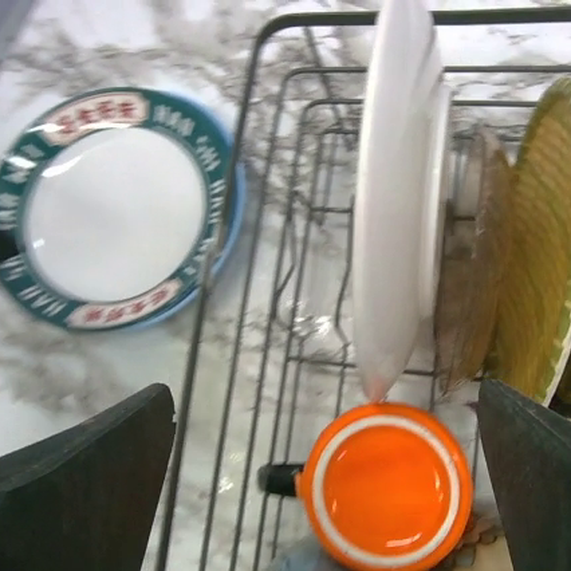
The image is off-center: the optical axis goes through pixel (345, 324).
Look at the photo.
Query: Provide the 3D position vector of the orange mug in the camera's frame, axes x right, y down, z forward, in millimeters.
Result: [18, 77, 251]
